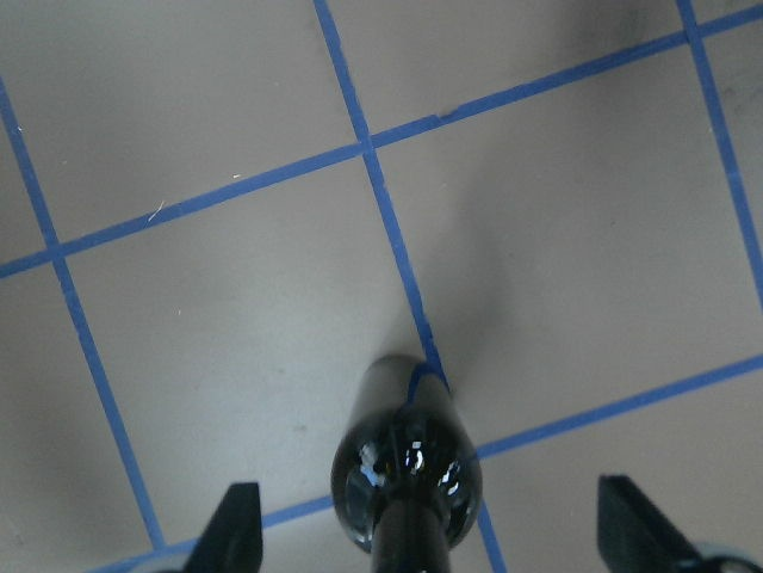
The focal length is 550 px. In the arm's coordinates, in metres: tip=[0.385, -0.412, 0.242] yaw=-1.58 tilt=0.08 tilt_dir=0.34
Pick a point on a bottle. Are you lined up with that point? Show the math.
Bottle: at (407, 474)
Going straight down, the gripper lands at: (416, 404)
Gap right in the image ≈ -0.006 m
Gap up in the image ≈ -0.024 m
Image right, in the arm's axes = (cos(yaw), sin(yaw)) = (cos(-1.58), sin(-1.58)) = (-0.009, -1.000)
Image up, in the arm's axes = (-sin(yaw), cos(yaw)) = (1.000, -0.009)
Move = gap right * image right + gap up * image up = -0.006 * (-0.009, -1.000) + (-0.024) * (1.000, -0.009) = (-0.024, 0.006) m
New position = tip + move = (0.385, -0.412) + (-0.024, 0.006) = (0.361, -0.406) m
Length of the move = sqrt((-0.024)^2 + 0.006^2) = 0.025 m
Lined up (within 0.02 m)? 0.025 >= 0.02, so no
